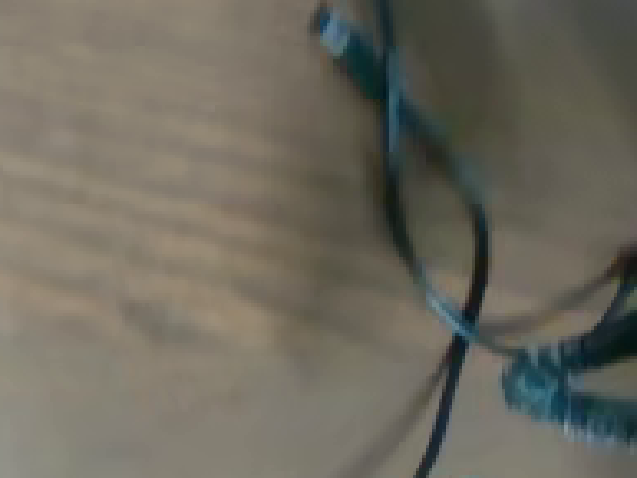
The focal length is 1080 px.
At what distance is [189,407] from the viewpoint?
35.4 cm

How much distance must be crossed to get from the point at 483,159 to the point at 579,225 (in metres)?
0.066

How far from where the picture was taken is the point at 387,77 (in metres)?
0.411

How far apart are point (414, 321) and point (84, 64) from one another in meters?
0.167

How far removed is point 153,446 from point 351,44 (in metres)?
0.162

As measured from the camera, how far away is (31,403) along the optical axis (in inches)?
12.41

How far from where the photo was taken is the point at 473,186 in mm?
444

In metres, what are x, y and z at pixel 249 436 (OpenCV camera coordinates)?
(-0.025, 0.067, 0.370)

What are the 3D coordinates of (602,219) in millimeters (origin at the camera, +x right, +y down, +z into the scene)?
(120, -10, 499)

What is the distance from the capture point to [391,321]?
16.30 inches

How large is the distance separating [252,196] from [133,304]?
5.9 cm

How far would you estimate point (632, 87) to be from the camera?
1.687ft

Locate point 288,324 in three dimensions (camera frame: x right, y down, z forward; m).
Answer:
(-0.012, 0.030, 0.381)

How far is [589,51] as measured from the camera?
19.39 inches

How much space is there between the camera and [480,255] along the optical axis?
446mm

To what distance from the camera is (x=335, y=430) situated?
39.6 cm
